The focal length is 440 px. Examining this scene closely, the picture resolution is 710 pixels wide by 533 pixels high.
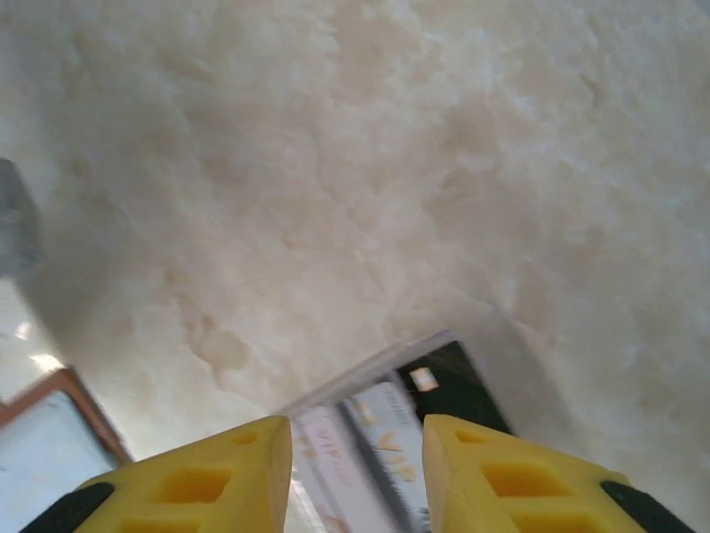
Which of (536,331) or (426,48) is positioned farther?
(426,48)

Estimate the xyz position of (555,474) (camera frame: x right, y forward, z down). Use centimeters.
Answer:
(3.1, 6.6, 3.1)

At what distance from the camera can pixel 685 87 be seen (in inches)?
12.18

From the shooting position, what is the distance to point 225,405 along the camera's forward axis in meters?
0.258

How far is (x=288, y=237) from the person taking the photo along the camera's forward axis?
277 mm

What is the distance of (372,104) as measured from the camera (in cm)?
29.6

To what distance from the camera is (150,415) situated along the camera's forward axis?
0.835 feet

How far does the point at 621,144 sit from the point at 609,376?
0.519 ft

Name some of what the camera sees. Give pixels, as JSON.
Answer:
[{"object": "clear plastic tray", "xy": [366, 372]}]

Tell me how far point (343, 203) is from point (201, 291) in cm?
10.5

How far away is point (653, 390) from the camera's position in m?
0.271

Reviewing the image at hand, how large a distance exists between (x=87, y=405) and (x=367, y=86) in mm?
266

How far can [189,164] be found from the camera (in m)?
0.283

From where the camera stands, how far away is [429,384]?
21.6cm

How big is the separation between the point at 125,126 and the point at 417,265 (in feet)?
0.697

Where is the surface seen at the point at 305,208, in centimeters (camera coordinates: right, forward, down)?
(-3.2, 28.1, -4.1)

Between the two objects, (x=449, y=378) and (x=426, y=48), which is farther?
(x=426, y=48)

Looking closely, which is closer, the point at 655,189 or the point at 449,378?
the point at 449,378
